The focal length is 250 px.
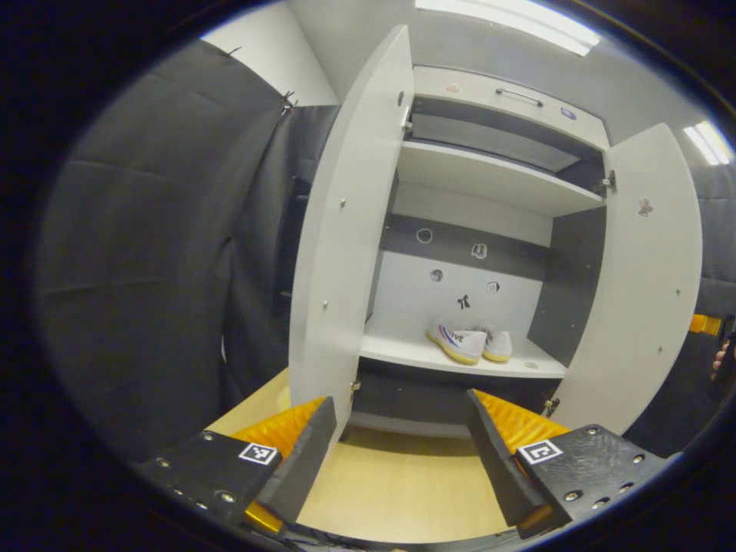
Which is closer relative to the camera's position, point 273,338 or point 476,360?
point 476,360

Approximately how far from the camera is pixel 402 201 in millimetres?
656

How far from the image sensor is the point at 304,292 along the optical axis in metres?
0.185

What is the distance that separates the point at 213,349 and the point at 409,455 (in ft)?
2.870

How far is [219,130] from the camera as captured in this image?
67.8 cm

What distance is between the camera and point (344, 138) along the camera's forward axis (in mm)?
170

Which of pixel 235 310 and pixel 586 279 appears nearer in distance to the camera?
pixel 586 279

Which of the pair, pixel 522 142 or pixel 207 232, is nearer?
pixel 522 142

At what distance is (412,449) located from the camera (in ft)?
1.410

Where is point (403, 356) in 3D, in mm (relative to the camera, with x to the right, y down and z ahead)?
(69, 184, 466)

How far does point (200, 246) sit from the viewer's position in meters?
0.780

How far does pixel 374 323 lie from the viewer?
63.7cm

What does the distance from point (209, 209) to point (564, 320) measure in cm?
124.1

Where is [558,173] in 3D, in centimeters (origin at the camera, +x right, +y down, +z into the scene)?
(59.9, -38.3, 54.5)

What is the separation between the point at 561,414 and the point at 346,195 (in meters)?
0.627

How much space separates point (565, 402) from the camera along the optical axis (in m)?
0.333

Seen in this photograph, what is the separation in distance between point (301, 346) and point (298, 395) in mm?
60
